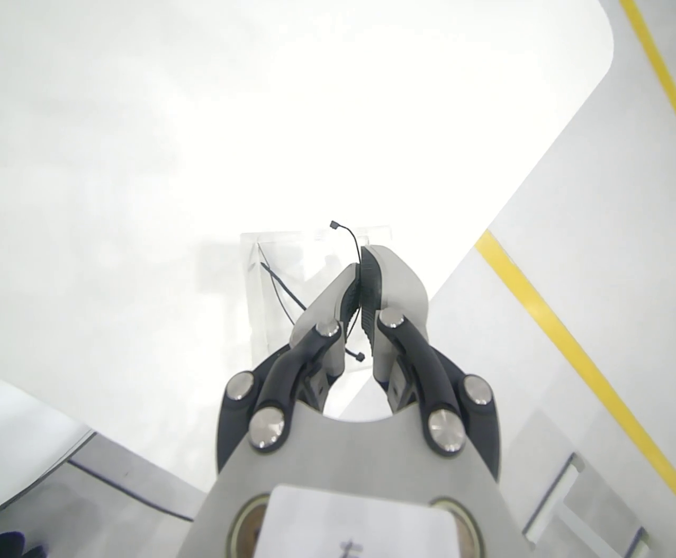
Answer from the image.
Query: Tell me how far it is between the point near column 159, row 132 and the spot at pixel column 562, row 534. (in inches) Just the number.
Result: 79.4
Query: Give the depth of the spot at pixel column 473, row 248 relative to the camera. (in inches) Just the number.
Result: 37.3
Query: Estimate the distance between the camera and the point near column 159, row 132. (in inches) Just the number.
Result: 6.5
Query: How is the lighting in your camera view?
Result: It is very bright, with the white areas washed out and overexposed.
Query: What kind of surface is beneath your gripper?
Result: A plain white tabletop.
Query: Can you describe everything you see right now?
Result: My grey and black two-fingered gripper is reaching over a white surface, with a thin black cable between its fingers. A clear, see-through container with more thin dark cable in or around it sits beneath the gripper. To the right is a pale floor marked with yellow lines.
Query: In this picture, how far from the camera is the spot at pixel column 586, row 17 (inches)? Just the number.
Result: 8.6
